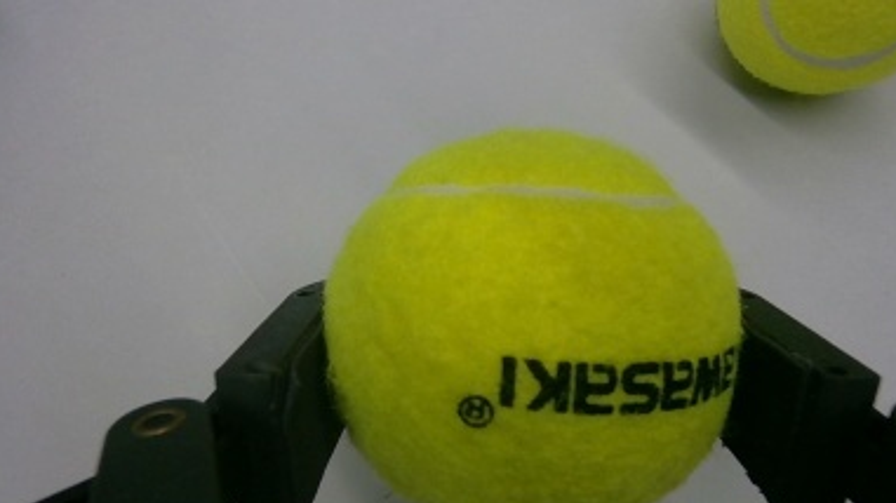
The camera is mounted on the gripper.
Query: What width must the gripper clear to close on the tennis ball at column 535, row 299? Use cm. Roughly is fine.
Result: about 6 centimetres
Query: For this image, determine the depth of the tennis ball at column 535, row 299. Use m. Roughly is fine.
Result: about 0.06 metres
